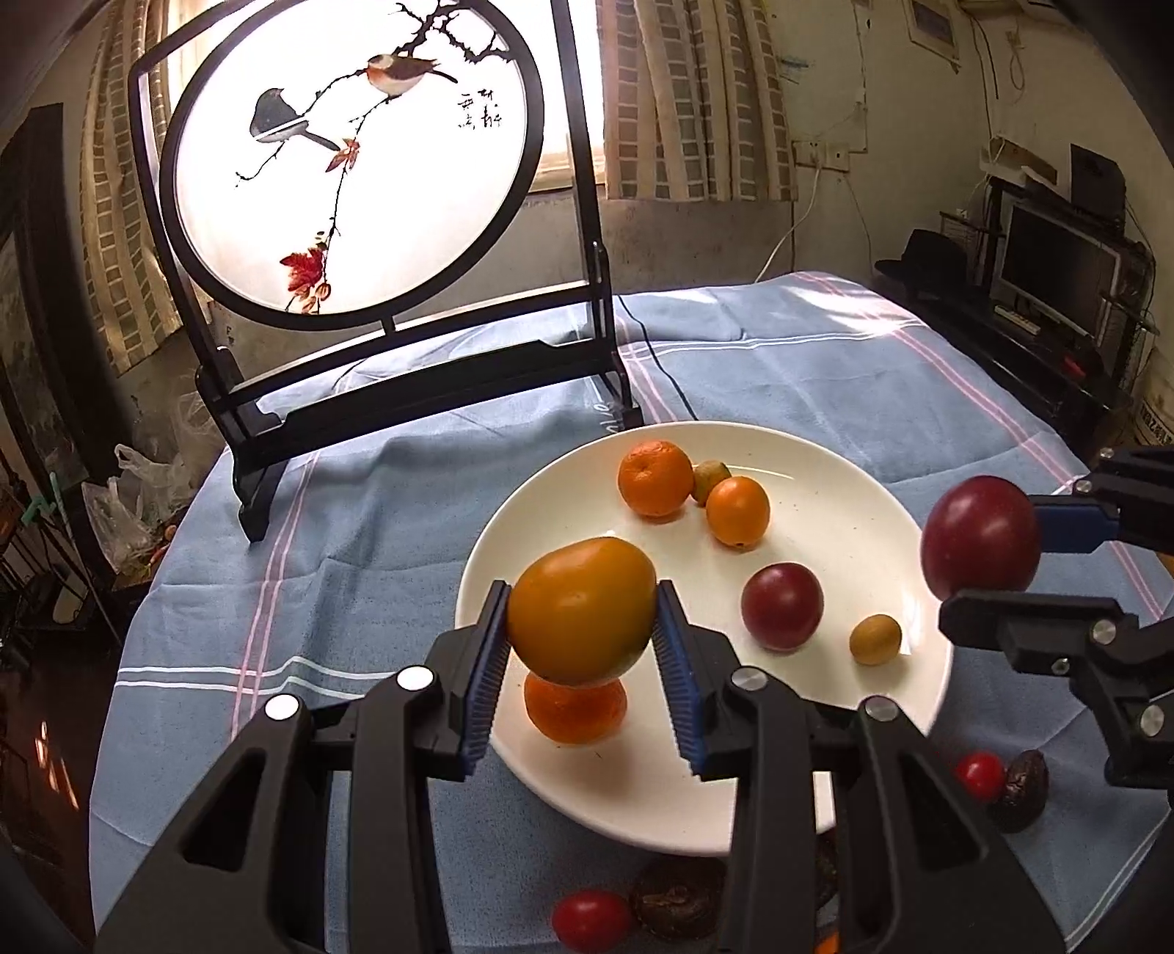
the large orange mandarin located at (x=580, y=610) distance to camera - 9.8 cm
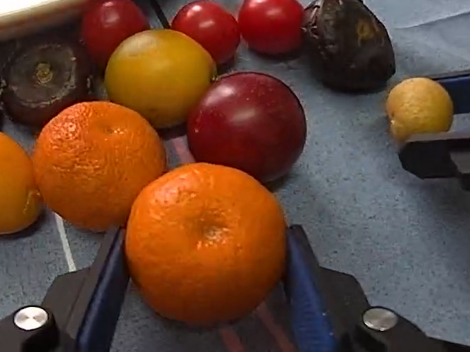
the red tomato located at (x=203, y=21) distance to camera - 17.5 cm
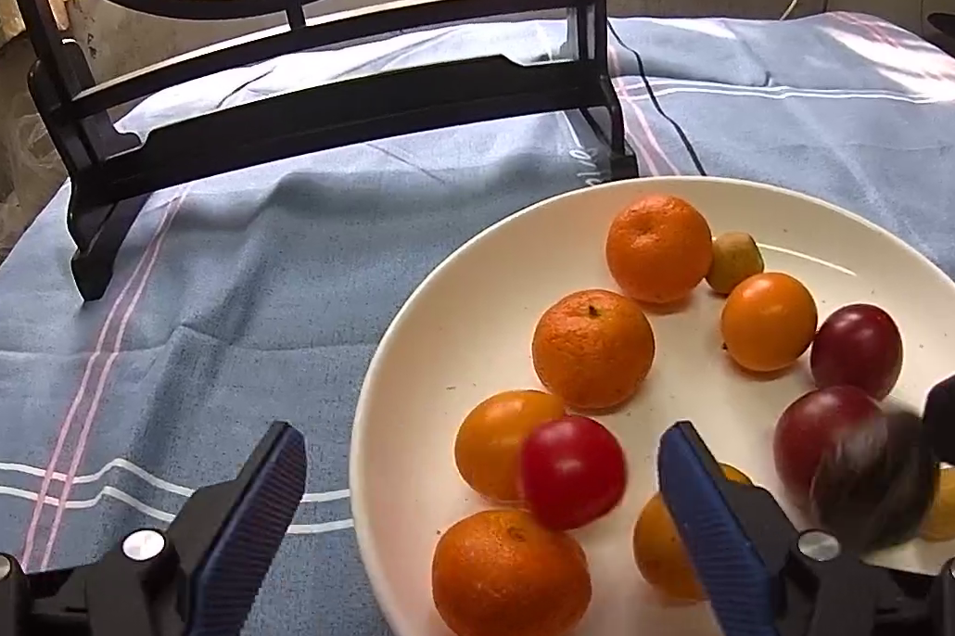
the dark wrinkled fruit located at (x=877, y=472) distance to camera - 11.6 cm
